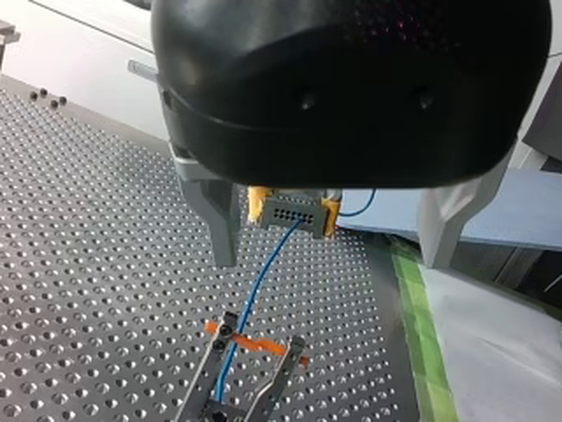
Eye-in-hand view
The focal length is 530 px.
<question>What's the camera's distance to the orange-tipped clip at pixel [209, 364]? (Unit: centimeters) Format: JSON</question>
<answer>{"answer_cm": 19.1}</answer>
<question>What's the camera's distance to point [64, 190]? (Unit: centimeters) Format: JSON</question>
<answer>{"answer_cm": 57.1}</answer>
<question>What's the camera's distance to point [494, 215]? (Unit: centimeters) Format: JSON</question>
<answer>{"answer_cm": 87.8}</answer>
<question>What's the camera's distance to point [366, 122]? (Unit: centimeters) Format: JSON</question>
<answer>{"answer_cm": 8.1}</answer>
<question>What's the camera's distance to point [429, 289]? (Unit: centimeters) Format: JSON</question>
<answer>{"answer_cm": 72.6}</answer>
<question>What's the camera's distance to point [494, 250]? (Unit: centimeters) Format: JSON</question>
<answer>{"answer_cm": 132.1}</answer>
